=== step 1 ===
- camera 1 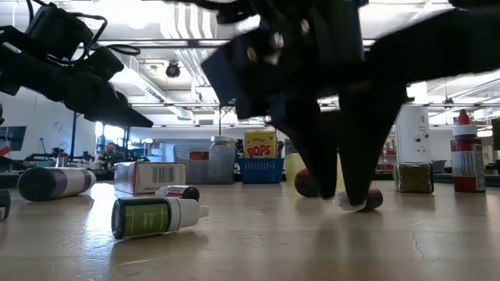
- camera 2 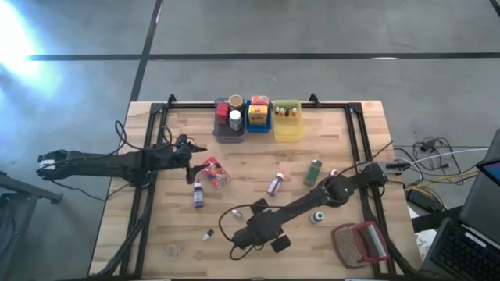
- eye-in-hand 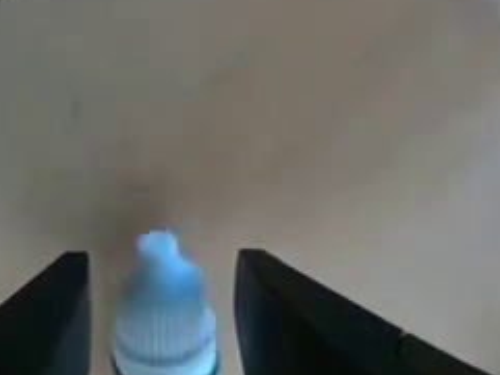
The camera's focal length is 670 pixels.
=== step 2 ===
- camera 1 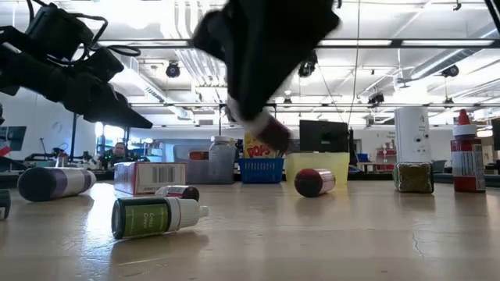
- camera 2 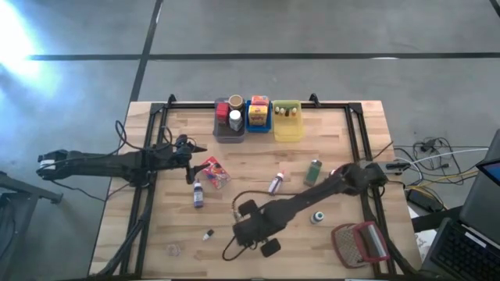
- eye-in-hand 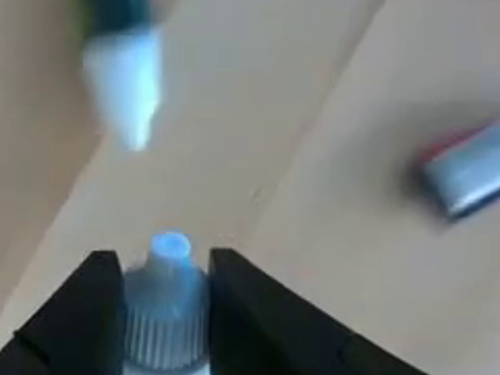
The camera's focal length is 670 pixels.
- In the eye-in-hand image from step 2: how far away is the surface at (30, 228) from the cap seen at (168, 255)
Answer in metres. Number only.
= 0.076
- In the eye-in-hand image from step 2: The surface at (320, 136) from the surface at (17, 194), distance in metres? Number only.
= 0.079
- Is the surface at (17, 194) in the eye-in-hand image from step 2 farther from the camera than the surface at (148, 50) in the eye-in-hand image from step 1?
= yep
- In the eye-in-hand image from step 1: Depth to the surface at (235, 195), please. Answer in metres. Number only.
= 0.115
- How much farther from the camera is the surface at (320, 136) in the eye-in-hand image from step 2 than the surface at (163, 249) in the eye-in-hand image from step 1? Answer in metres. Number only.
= 0.072
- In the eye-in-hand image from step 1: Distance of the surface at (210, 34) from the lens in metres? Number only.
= 0.097
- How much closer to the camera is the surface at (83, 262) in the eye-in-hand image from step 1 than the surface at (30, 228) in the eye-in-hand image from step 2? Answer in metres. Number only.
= 0.065
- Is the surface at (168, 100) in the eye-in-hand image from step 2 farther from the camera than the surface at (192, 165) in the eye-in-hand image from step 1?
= yep
